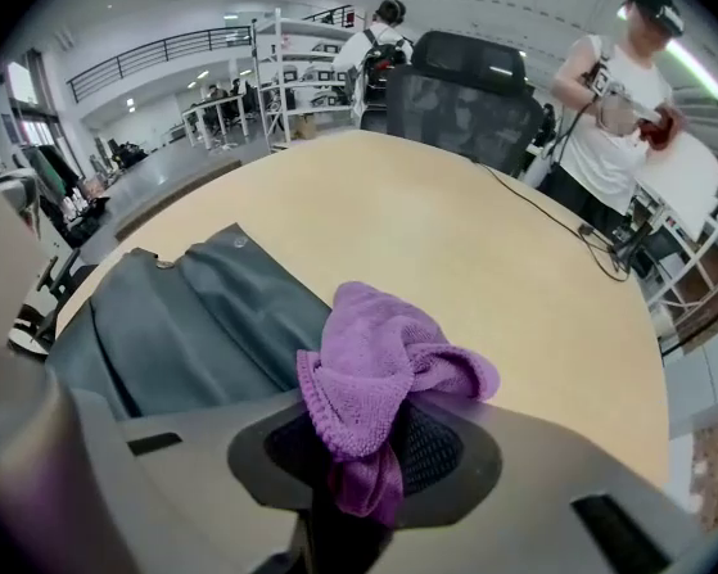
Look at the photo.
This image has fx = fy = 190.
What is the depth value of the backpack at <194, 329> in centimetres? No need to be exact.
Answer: About 13cm.
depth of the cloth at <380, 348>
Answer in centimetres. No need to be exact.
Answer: That's 9cm.
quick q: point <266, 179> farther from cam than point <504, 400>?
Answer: yes
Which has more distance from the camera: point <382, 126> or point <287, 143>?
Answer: Point <287, 143> lies farther out.
